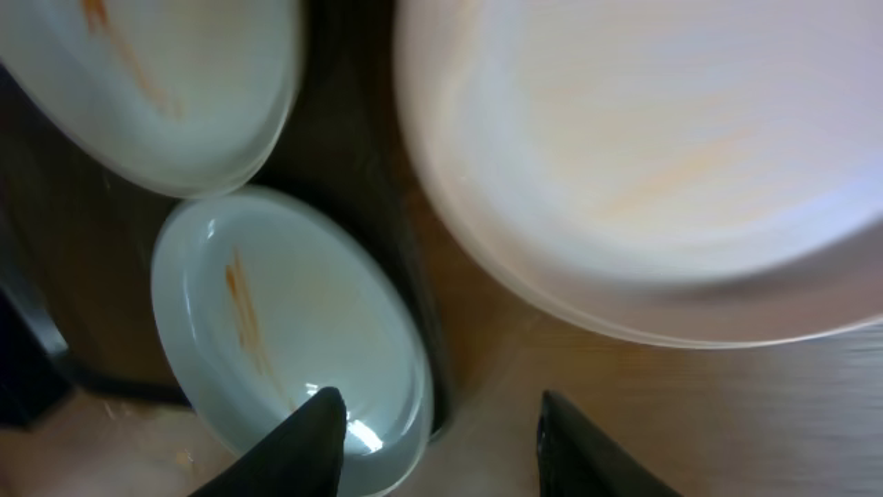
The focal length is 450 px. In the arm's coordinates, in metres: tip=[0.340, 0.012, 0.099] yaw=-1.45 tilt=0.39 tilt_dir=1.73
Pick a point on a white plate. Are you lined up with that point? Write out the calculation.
White plate: at (283, 319)
Going straight down, the gripper lands at: (538, 229)
Offset right in the image ≈ -0.150 m
Offset up in the image ≈ -0.088 m
Image right, in the arm's axes = (cos(yaw), sin(yaw)) = (cos(-1.45), sin(-1.45)) = (0.121, -0.993)
Image up, in the arm's axes = (-sin(yaw), cos(yaw)) = (0.993, 0.121)
Move = offset right * image right + offset up * image up = -0.150 * (0.121, -0.993) + (-0.088) * (0.993, 0.121) = (-0.106, 0.138) m
Goal = tip + move = (0.340, 0.012) + (-0.106, 0.138) = (0.234, 0.150) m
Length of the move = sqrt((-0.106)^2 + 0.138^2) = 0.174 m
Lined up (within 0.02 m)? 0.174 >= 0.02, so no
